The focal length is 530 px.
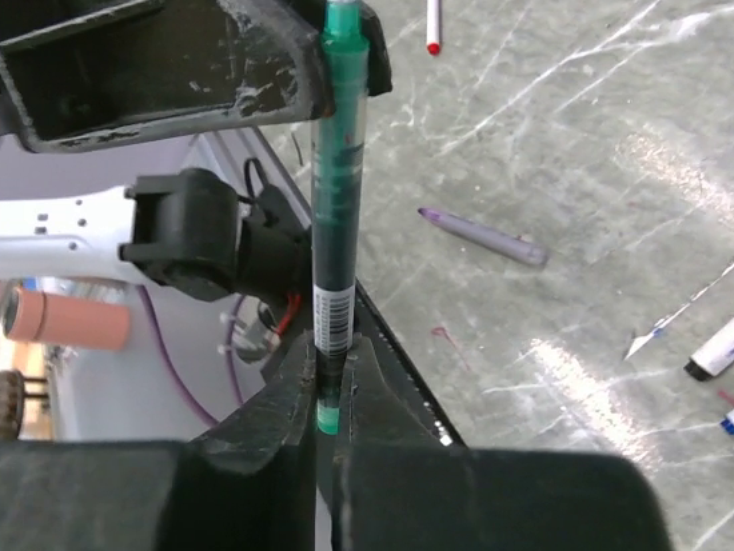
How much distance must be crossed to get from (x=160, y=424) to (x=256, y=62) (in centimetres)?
57.6

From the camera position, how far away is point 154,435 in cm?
58.5

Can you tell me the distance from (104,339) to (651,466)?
63.4 cm

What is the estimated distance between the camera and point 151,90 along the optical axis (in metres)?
0.108

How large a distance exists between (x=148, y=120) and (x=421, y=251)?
0.292m

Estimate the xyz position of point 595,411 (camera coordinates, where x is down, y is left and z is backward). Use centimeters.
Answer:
(7.4, -12.4, -28.5)

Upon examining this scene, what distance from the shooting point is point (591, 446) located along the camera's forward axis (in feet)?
0.925

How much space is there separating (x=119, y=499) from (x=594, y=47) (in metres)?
0.375

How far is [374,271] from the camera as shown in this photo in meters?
0.418

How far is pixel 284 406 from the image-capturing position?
9.0cm

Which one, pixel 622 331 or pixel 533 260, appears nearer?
pixel 622 331

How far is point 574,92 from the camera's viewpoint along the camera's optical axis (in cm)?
33.5

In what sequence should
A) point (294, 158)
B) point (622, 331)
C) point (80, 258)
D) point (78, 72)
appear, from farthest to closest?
point (294, 158) → point (80, 258) → point (622, 331) → point (78, 72)

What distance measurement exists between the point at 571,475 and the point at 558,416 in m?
0.290

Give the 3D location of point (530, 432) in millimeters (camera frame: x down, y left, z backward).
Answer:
(92, -95, -306)

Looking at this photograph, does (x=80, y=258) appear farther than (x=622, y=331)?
Yes

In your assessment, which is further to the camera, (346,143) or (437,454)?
(346,143)

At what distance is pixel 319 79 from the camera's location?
0.084 metres

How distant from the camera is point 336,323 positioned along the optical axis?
12.2 centimetres

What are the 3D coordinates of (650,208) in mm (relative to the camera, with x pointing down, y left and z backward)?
(-36, -155, -290)

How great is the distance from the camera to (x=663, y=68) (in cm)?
30.1

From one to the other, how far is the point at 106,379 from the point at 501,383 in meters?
0.587

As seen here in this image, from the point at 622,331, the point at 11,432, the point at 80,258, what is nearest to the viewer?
the point at 622,331
